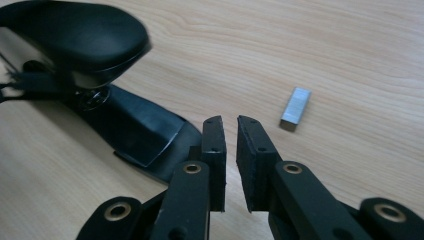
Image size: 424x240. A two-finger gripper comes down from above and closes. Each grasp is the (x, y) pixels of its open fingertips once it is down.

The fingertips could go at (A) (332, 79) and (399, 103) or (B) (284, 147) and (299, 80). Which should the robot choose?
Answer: B

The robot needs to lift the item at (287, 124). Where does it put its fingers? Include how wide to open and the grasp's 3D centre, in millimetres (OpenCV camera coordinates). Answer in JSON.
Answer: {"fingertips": [[272, 103], [317, 118]], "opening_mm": 35, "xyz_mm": [65, -7, 171]}

